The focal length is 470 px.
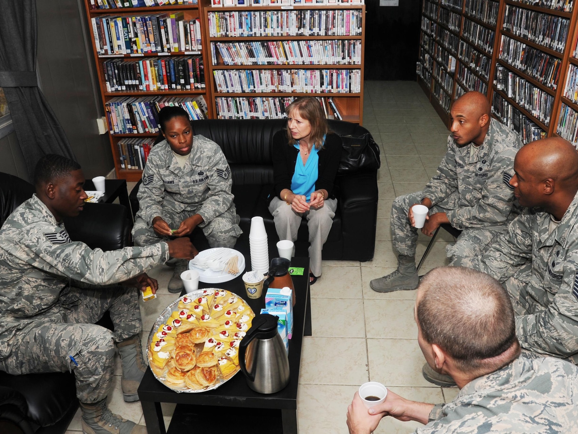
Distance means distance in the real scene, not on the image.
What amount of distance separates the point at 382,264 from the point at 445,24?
462 cm

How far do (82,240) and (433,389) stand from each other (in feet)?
6.35

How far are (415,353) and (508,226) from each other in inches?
32.3

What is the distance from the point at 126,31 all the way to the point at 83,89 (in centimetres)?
64

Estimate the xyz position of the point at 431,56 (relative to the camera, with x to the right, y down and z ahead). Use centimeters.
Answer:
(226, -255, 732)

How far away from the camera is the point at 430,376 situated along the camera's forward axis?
2.28 m

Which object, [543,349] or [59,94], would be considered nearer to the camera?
[543,349]

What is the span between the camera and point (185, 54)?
4.37 meters

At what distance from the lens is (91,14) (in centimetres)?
417

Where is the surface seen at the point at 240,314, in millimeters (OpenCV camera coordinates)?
(-199, 404, 1929)

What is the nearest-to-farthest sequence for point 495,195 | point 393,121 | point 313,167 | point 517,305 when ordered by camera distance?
point 517,305
point 495,195
point 313,167
point 393,121

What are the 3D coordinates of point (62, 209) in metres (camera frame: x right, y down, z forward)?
(-0.95, -0.03, 1.98)

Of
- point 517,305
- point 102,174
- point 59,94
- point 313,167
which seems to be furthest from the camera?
point 102,174

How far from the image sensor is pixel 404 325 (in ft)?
8.84

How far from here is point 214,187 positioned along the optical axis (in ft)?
9.88

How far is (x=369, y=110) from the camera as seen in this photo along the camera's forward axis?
6.90 metres

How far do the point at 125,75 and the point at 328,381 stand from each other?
3.35 meters

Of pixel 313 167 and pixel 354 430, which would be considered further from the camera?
pixel 313 167

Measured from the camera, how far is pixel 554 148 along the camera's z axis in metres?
1.80

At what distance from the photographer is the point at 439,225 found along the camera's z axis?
2788 millimetres

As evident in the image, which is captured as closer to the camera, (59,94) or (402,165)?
(59,94)

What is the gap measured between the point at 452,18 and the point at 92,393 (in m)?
6.17

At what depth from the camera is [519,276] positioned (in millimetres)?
2208
